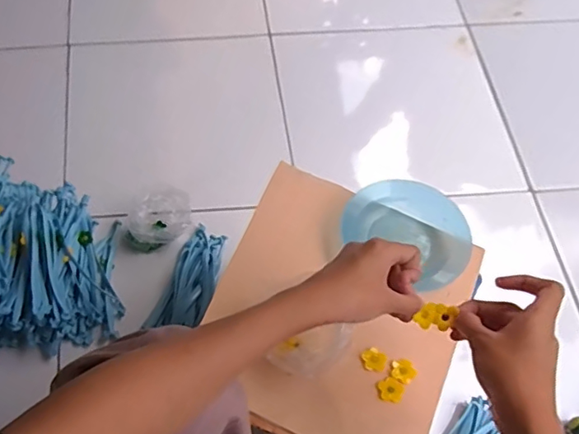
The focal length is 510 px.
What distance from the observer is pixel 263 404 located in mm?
456

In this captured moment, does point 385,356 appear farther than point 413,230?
No

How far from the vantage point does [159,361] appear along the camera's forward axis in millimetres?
291

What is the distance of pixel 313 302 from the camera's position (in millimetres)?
355

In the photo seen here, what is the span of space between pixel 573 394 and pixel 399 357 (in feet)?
1.479

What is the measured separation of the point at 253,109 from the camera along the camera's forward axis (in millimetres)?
995

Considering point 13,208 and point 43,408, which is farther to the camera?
point 13,208

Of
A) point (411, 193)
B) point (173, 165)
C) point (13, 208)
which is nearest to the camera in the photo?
point (411, 193)

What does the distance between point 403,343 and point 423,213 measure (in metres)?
0.142

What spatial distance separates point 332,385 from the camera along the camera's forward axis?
0.484 metres

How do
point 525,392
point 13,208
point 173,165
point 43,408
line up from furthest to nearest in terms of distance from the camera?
point 173,165 → point 13,208 → point 525,392 → point 43,408

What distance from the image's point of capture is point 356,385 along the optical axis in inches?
19.25

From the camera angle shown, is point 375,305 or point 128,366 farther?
point 375,305

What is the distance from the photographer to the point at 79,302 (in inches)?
26.80

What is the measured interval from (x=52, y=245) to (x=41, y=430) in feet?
1.517

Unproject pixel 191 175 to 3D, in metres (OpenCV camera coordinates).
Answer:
(-0.184, -0.072, 0.939)

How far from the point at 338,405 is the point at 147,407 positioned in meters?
0.243

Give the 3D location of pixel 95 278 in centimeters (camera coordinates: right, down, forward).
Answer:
(-29.0, 9.2, 72.1)

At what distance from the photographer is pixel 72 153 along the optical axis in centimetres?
85.5

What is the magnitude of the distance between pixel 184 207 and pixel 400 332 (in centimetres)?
40.4

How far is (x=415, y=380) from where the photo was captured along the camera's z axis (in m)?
0.501

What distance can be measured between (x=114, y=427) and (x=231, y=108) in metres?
0.798

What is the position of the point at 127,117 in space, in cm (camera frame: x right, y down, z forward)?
(-30.1, -17.9, 93.5)
